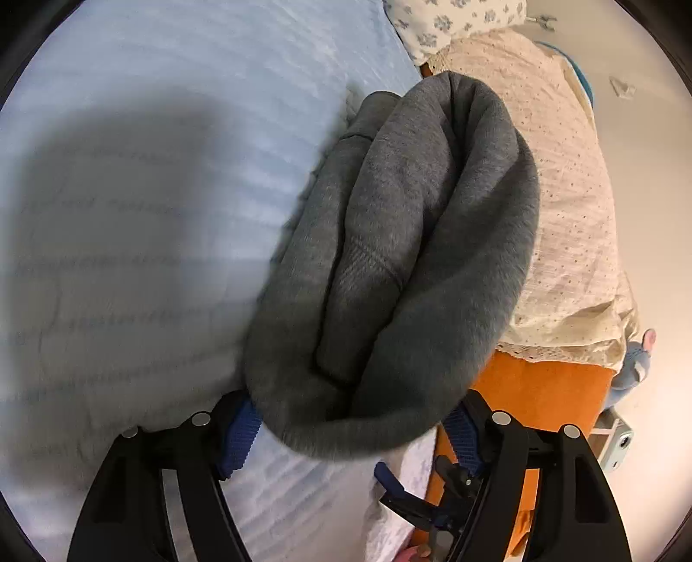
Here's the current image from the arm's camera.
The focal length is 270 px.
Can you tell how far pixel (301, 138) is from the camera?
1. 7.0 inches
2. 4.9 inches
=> 2
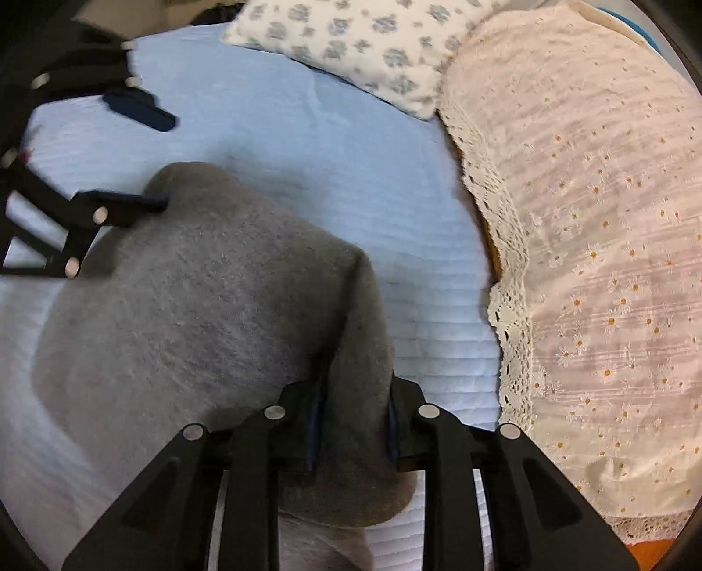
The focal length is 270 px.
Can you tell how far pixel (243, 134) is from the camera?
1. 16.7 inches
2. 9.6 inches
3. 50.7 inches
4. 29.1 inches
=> 2
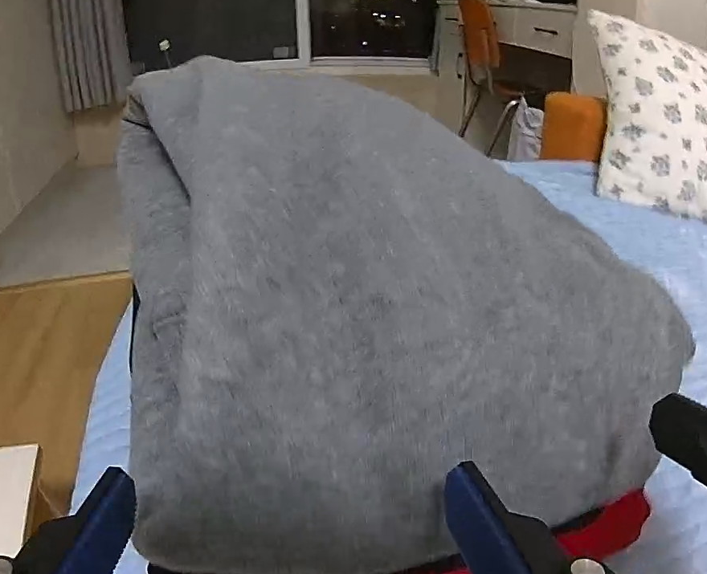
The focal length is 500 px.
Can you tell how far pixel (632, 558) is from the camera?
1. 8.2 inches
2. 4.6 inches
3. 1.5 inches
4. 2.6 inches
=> 1
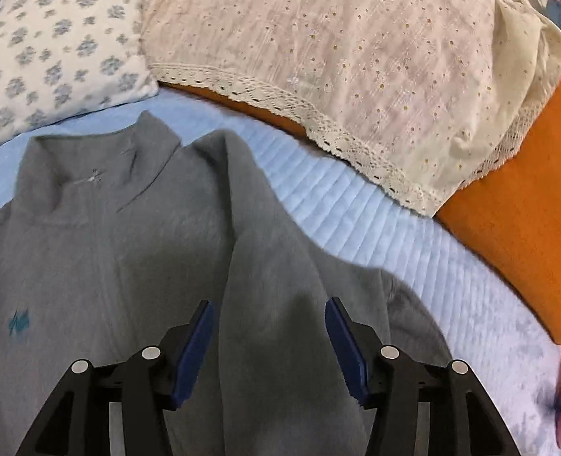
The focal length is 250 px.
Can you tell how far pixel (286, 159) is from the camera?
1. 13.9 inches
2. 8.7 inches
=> 1
